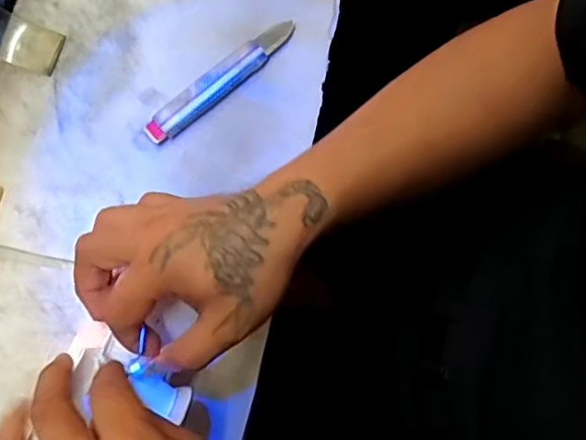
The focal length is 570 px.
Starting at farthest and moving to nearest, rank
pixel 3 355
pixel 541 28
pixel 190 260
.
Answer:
pixel 3 355
pixel 541 28
pixel 190 260

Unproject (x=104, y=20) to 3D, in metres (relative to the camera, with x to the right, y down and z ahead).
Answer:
(-0.176, -0.185, 0.531)

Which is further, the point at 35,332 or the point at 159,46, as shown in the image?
the point at 159,46

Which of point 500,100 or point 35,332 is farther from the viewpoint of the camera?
point 35,332

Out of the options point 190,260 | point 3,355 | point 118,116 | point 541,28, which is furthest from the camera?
point 118,116

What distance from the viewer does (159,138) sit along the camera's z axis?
49.9 centimetres

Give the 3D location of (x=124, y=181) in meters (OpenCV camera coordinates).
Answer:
(-0.146, -0.033, 0.496)

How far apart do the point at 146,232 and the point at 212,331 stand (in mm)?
71

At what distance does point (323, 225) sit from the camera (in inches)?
13.65

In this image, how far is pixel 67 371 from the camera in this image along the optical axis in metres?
0.34

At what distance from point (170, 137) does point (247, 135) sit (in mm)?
67

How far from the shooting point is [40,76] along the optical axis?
0.51m

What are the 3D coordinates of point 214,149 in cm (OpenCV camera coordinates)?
(-6.8, -6.1, 49.8)

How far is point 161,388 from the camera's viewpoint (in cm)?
38.4

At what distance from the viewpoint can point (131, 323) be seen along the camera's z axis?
35.0cm

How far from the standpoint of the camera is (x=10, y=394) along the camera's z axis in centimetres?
45.8

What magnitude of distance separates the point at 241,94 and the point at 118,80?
4.48 inches

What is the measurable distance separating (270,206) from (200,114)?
0.20 metres

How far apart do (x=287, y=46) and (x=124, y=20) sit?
158 millimetres

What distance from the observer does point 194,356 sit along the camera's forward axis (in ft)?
1.15

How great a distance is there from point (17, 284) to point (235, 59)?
269 mm

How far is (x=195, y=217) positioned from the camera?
344mm

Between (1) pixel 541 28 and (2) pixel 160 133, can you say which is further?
(2) pixel 160 133
